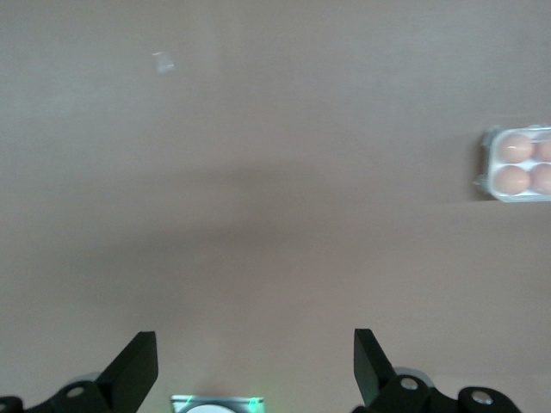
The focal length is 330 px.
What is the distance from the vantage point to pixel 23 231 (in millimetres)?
612

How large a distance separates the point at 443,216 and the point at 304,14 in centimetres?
37.2

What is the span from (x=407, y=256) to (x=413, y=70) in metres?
0.291

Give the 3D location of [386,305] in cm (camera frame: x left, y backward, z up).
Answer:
(-19.0, -58.6, -16.9)

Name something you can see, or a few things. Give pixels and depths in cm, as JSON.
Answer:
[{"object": "box", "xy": [519, 164], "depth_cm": 46.8}]

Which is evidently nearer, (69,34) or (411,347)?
(69,34)

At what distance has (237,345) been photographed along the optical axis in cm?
63.9

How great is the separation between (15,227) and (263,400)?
1.900 feet

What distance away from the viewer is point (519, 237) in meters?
0.530

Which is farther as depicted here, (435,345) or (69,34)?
(435,345)

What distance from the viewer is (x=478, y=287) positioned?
56.0 cm

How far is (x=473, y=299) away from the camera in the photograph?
567mm

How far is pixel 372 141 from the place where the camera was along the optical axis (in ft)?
1.672

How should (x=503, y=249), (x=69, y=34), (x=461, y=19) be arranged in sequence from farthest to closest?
(x=503, y=249) → (x=69, y=34) → (x=461, y=19)

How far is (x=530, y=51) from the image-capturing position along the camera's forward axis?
0.454 meters

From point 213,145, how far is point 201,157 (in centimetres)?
2.9

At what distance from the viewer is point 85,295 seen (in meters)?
0.640

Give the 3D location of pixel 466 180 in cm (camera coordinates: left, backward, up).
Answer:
(-29.0, -51.2, 4.6)
